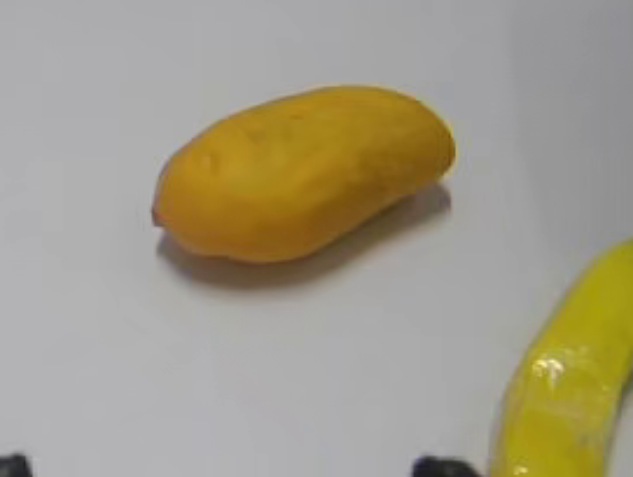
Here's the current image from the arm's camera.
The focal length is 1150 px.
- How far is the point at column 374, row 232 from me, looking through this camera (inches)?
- 17.6 inches.
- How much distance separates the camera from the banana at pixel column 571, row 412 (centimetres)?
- 36.8 centimetres.
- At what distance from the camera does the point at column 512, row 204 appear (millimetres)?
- 462 millimetres.
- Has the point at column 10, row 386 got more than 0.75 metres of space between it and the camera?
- No.
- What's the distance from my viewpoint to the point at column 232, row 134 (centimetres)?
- 40.0 centimetres.
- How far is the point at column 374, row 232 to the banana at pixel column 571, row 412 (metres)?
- 0.111 metres.
